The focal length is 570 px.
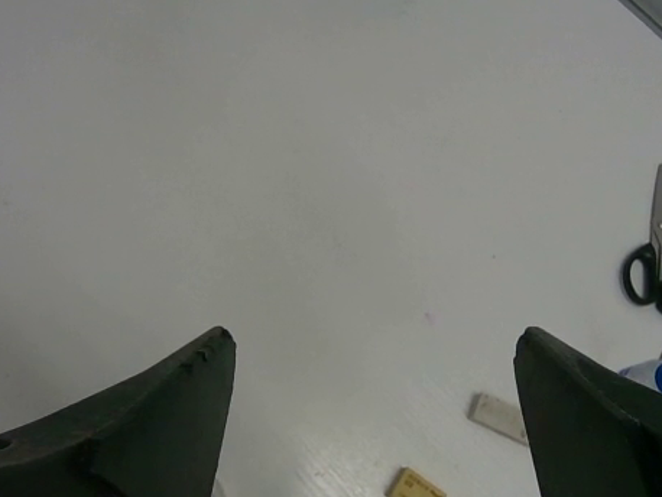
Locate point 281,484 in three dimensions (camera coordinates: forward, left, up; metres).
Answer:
(0.365, 0.031, -0.151)

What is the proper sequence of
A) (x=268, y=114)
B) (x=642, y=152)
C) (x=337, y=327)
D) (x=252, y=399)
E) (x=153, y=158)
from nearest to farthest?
(x=252, y=399) < (x=337, y=327) < (x=153, y=158) < (x=268, y=114) < (x=642, y=152)

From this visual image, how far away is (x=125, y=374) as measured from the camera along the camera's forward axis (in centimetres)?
37.8

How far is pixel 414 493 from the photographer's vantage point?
14.34 inches

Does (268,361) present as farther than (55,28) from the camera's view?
No

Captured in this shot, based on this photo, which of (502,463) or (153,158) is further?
(153,158)

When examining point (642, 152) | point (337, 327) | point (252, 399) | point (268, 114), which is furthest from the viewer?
point (642, 152)

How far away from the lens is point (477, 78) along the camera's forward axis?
0.523 meters

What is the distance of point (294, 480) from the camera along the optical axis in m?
0.367

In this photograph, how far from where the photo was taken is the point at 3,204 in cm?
41.0

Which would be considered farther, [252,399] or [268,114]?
[268,114]

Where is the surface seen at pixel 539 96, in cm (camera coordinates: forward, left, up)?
(52.7, -20.0, 14.6)

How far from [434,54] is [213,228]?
268mm

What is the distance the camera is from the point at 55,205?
41.5cm

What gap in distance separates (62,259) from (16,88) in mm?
145

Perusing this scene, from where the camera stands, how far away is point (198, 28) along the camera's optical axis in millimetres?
494

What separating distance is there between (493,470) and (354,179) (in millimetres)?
242

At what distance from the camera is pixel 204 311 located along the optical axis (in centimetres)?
40.1

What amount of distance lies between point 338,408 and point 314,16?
1.135 ft

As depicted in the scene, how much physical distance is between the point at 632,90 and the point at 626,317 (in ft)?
0.816

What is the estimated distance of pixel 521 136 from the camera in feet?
1.656

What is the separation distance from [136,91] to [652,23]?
562 mm

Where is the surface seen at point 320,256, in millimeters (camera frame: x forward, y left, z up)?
(429, 7, -6)
